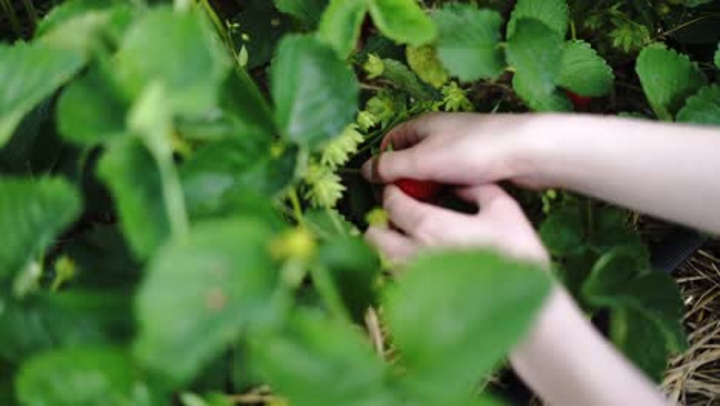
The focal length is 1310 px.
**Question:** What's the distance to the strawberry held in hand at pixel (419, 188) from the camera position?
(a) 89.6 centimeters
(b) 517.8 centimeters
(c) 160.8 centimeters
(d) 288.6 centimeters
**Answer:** (a) 89.6 centimeters

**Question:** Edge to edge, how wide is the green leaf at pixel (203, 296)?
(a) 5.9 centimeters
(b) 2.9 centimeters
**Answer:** (a) 5.9 centimeters

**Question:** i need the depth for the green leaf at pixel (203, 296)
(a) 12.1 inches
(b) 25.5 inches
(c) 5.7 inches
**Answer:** (b) 25.5 inches

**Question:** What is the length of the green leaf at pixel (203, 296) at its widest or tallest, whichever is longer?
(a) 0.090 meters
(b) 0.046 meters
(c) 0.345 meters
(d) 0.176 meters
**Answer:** (a) 0.090 meters

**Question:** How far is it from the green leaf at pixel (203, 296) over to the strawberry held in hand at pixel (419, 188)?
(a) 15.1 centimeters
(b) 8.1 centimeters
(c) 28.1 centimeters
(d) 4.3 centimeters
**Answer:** (c) 28.1 centimeters

